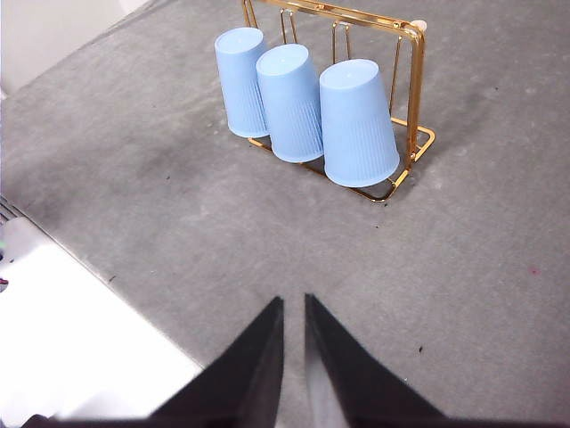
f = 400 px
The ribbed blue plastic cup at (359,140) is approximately seven centimetres in width.
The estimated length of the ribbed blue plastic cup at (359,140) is twelve centimetres.
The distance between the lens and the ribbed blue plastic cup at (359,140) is thirty-nine centimetres.
